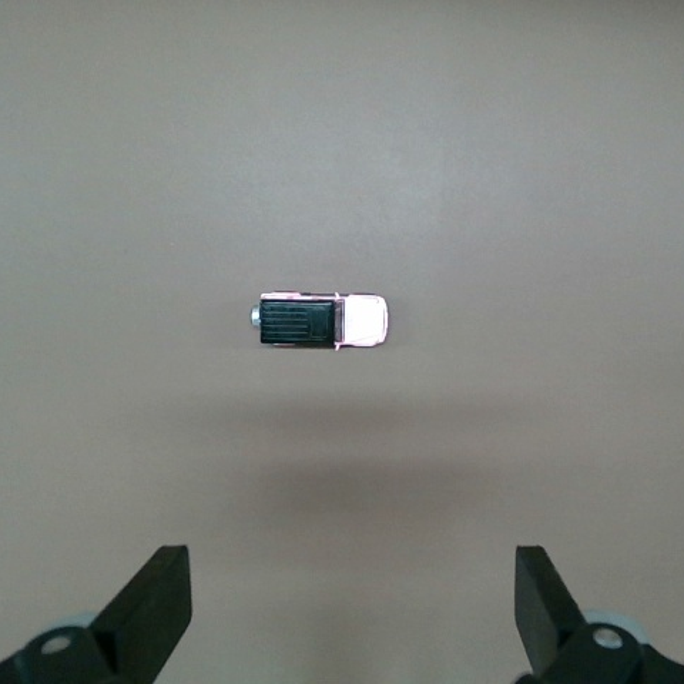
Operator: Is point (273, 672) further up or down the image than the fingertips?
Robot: down
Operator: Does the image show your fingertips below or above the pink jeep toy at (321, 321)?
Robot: below
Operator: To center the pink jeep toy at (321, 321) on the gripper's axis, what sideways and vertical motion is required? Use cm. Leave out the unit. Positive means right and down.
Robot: (-5.5, -5.6)
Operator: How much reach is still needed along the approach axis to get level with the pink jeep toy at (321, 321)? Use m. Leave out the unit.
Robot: 0.369
